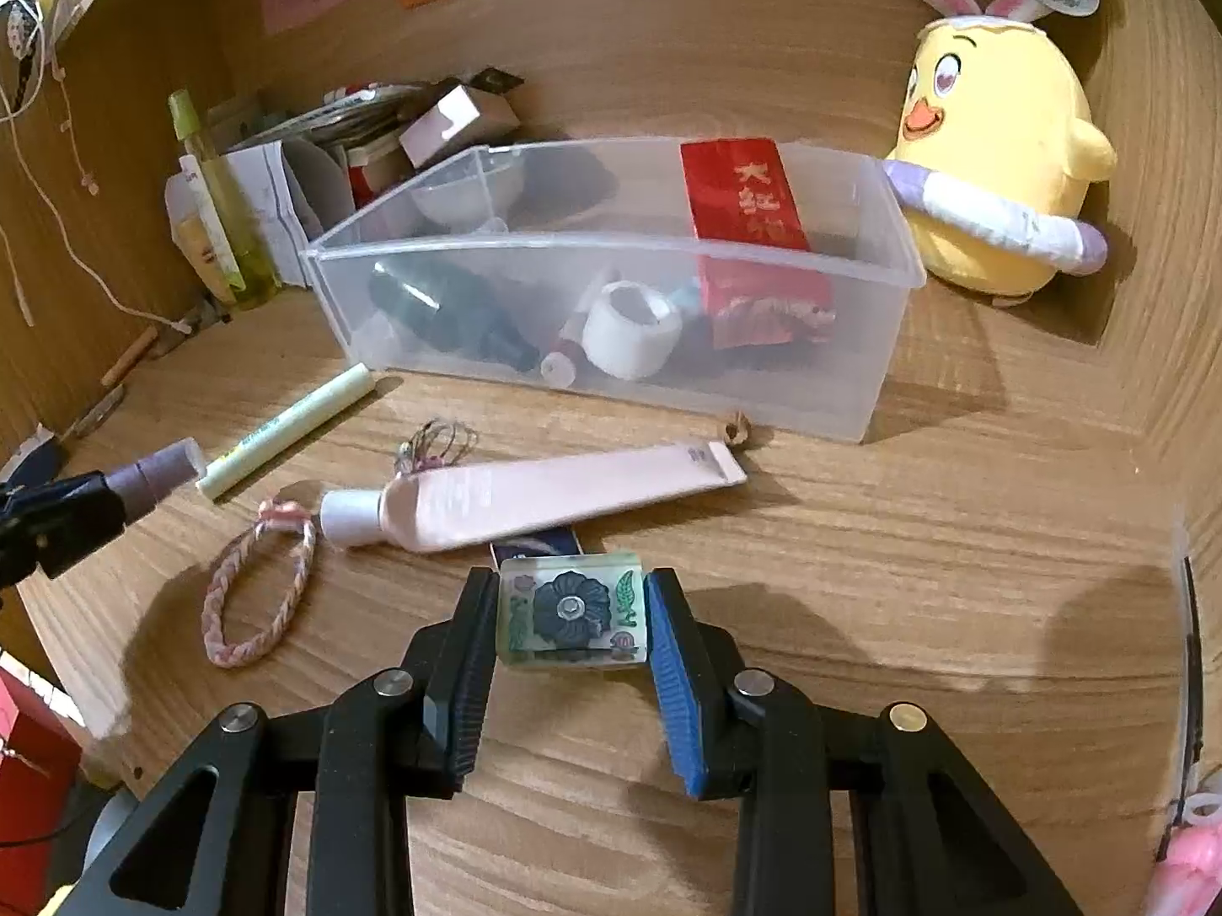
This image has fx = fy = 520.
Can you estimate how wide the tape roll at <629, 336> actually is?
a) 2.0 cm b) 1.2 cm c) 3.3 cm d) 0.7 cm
c
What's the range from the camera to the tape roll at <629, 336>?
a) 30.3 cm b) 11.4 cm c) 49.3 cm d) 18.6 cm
d
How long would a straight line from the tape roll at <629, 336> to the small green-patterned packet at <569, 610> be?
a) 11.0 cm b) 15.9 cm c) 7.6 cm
a
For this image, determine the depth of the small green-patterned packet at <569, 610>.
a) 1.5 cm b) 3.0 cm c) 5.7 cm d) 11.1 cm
d
